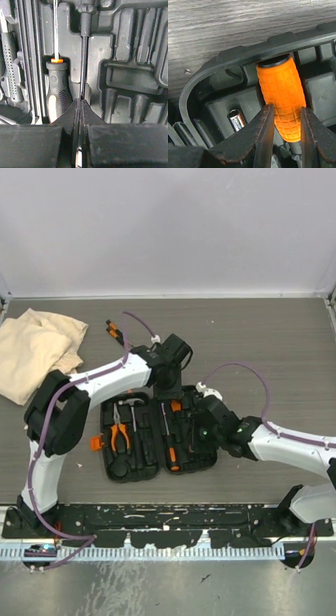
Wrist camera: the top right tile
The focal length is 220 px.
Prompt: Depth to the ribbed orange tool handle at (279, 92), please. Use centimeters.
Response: 13.8 cm

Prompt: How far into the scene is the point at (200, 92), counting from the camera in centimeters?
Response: 14.8 cm

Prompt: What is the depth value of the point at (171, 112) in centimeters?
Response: 15.4 cm

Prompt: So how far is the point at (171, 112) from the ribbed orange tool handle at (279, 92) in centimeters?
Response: 7.1 cm

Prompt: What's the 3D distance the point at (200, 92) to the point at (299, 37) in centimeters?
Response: 7.1 cm

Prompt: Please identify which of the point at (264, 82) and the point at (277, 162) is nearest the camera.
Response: The point at (264, 82)

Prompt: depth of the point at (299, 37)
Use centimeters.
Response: 13.1 cm

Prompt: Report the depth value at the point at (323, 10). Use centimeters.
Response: 14.5 cm

